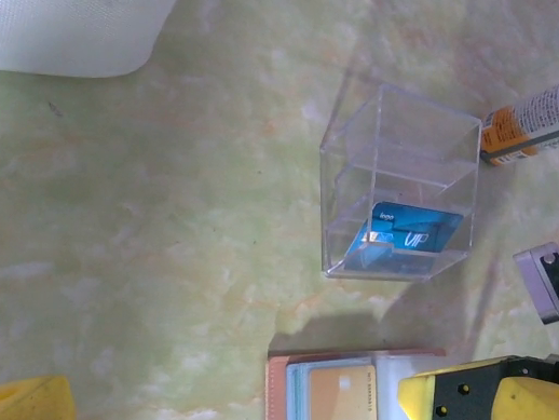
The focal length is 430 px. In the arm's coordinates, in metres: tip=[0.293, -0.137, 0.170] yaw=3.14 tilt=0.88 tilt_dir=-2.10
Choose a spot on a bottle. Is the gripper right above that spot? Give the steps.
Bottle: pixel (547, 110)
Where the gripper would land: (131, 347)
Gap right in the image ≈ 0.308 m
Gap up in the image ≈ 0.196 m
Image right, in the arm's axes = (cos(yaw), sin(yaw)) = (cos(3.14), sin(3.14)) = (-1.000, 0.002)
Image up, in the arm's axes = (-sin(yaw), cos(yaw)) = (-0.002, -1.000)
Move = gap right · image right + gap up · image up = 0.308 · (-1.000, 0.002) + 0.196 · (-0.002, -1.000) = (-0.308, -0.195) m
New position = tip + move = (0.293, -0.137) + (-0.308, -0.195) = (-0.015, -0.332) m
Distance to move = √((-0.308)² + (-0.195)²) = 0.365 m
Lined up (within 0.02 m)? 0.365 ≥ 0.02, so no
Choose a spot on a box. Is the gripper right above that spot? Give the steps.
Box: pixel (40, 25)
Where the gripper would land: (131, 347)
Gap right in the image ≈ -0.062 m
Gap up in the image ≈ 0.137 m
Image right, in the arm's axes = (cos(yaw), sin(yaw)) = (cos(3.14), sin(3.14)) = (-1.000, 0.002)
Image up, in the arm's axes = (-sin(yaw), cos(yaw)) = (-0.002, -1.000)
Move = gap right · image right + gap up · image up = -0.062 · (-1.000, 0.002) + 0.137 · (-0.002, -1.000) = (0.062, -0.137) m
New position = tip + move = (0.293, -0.137) + (0.062, -0.137) = (0.355, -0.274) m
Distance to move = √(0.062² + (-0.137)²) = 0.150 m
Lined up (within 0.02 m)? 0.150 ≥ 0.02, so no
